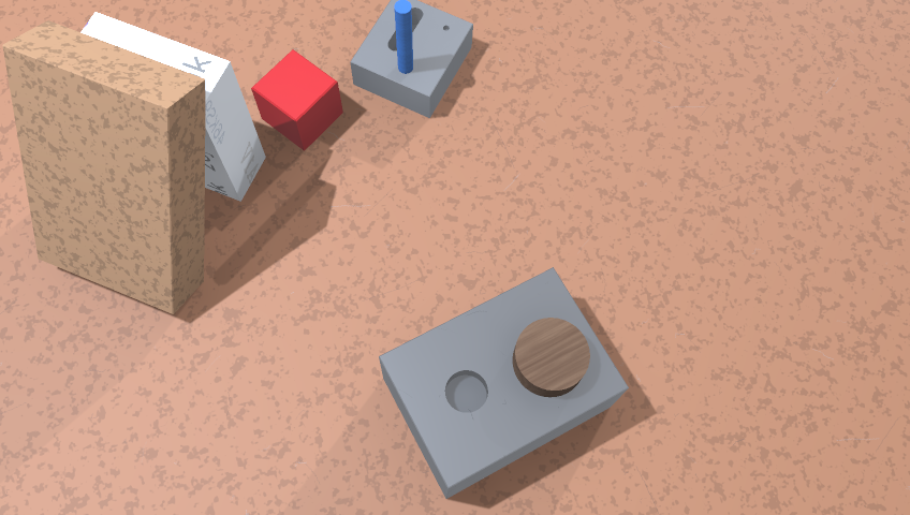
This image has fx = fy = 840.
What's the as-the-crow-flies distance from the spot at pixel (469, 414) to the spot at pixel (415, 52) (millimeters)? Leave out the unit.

235

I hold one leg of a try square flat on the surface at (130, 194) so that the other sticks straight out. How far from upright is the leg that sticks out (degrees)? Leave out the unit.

62

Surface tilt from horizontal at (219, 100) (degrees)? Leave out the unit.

90

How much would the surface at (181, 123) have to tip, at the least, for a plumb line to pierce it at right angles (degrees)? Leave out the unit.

90

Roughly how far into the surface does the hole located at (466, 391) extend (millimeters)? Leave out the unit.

10

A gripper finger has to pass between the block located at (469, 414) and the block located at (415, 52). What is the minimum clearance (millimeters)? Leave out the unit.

138

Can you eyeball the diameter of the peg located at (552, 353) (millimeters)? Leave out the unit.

37

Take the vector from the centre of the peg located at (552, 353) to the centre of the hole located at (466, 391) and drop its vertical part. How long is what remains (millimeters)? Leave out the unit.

45

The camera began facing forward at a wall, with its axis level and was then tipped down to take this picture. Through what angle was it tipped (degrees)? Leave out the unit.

68

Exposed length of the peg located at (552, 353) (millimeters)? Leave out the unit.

15

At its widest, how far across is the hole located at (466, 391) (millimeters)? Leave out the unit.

22

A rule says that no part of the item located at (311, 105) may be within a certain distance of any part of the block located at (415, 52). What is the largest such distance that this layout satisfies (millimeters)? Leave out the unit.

20

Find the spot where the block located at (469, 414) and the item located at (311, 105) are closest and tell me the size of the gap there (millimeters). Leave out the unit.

153

